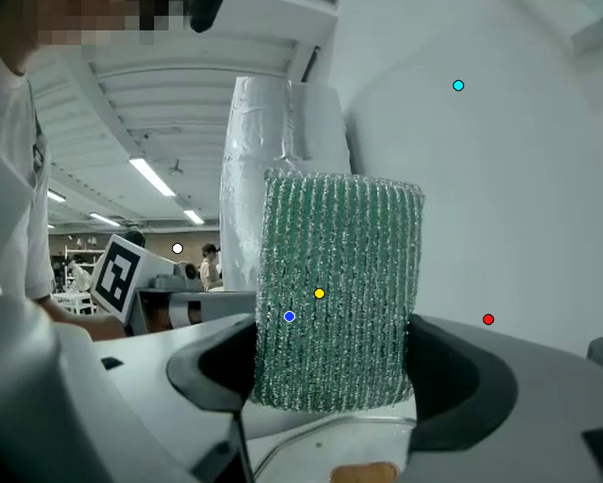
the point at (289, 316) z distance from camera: 8 centimeters
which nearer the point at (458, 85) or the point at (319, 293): the point at (319, 293)
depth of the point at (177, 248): 451 centimeters
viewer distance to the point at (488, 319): 21 centimeters
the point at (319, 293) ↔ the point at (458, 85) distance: 47 centimeters
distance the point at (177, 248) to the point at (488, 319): 559 centimeters
